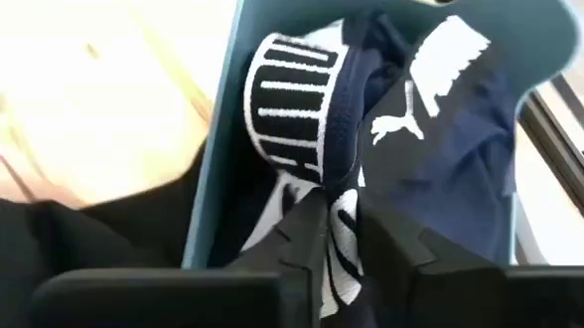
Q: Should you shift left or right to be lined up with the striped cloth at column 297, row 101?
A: left
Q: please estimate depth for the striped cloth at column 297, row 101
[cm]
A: 10.0
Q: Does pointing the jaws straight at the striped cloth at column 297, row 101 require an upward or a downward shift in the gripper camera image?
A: up
